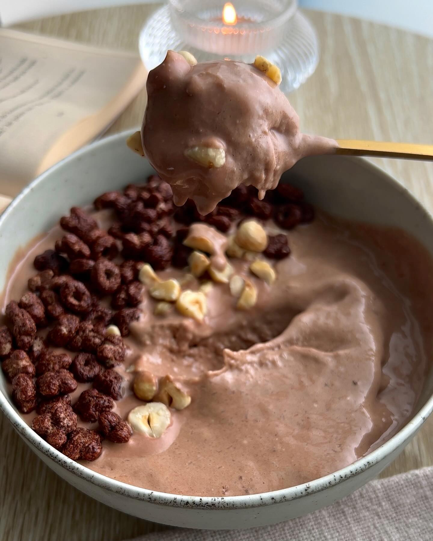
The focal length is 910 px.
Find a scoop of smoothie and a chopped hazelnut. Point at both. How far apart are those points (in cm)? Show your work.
Scoop of smoothie: at (221, 129), depth ~ 29.5 cm
Chopped hazelnut: at (150, 419), depth ~ 31.7 cm
Difference across the image ~ 10.0 cm
Depth difference = 31.7 - 29.5 = 2.2 cm
Distance = sqrt(difference across the image**2 + depth difference**2) = sqrt(10.0**2 + 2.2**2) = 10.2 cm
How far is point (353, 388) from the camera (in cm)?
31.9
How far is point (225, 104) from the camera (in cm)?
29.5
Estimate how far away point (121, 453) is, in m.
0.308
